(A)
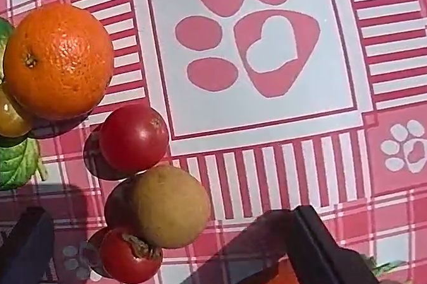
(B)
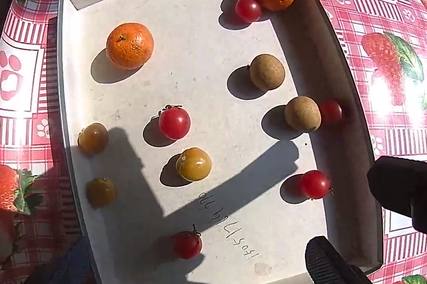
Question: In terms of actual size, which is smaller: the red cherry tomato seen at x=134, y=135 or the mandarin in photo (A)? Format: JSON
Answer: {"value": "red cherry tomato"}

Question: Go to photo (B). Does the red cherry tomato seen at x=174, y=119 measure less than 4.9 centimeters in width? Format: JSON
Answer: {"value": true}

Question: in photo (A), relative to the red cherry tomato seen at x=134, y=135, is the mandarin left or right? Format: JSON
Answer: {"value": "left"}

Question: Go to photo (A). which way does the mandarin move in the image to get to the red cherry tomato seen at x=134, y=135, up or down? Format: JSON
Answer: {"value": "down"}

